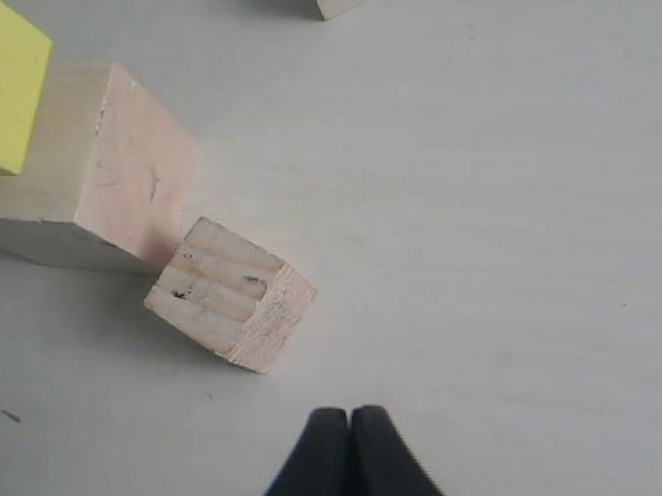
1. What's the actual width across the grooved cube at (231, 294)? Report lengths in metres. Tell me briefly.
Width-wise, the grooved cube at (231, 294) comes in at 0.067 metres.
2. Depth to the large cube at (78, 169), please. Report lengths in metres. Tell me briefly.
The z-distance from the camera to the large cube at (78, 169) is 0.286 metres.
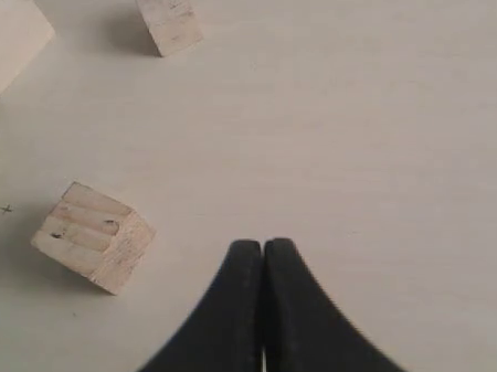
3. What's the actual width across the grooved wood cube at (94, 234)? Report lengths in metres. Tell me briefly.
Width-wise, the grooved wood cube at (94, 234) comes in at 0.069 metres.
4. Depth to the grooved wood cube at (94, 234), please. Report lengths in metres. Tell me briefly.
The z-distance from the camera to the grooved wood cube at (94, 234) is 0.347 metres.
